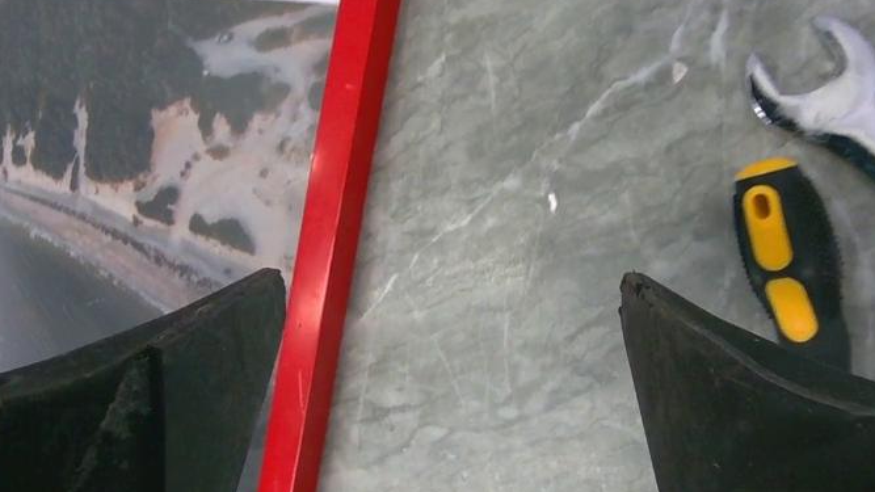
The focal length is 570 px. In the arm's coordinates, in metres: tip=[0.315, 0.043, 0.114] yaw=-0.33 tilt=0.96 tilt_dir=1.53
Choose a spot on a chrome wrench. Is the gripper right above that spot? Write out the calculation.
Chrome wrench: at (838, 116)
Going straight down, the gripper lands at: (553, 261)
Error right in the image ≈ 0.106 m
Error up in the image ≈ 0.053 m
Image right, in the arm's axes = (cos(yaw), sin(yaw)) = (cos(-0.33), sin(-0.33)) = (0.946, -0.324)
Image up, in the arm's axes = (-sin(yaw), cos(yaw)) = (0.324, 0.946)
Move = error right × image right + error up × image up = 0.106 × (0.946, -0.324) + 0.053 × (0.324, 0.946) = (0.117, 0.016) m
Goal = tip + move = (0.315, 0.043) + (0.117, 0.016) = (0.432, 0.059) m
Length of the move = √(0.117² + 0.016²) = 0.118 m
Lined up (within 0.02 m)? 0.118 ≥ 0.02, so no
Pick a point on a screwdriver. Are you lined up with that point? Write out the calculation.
Screwdriver: at (783, 227)
Going straight down, the gripper lands at: (553, 261)
Error right in the image ≈ 0.086 m
Error up in the image ≈ 0.014 m
Image right, in the arm's axes = (cos(yaw), sin(yaw)) = (cos(-0.33), sin(-0.33)) = (0.946, -0.324)
Image up, in the arm's axes = (-sin(yaw), cos(yaw)) = (0.324, 0.946)
Move = error right × image right + error up × image up = 0.086 × (0.946, -0.324) + 0.014 × (0.324, 0.946) = (0.086, -0.015) m
Goal = tip + move = (0.315, 0.043) + (0.086, -0.015) = (0.401, 0.028) m
Length of the move = √(0.086² + (-0.015)²) = 0.087 m
Lined up (within 0.02 m)? 0.087 ≥ 0.02, so no
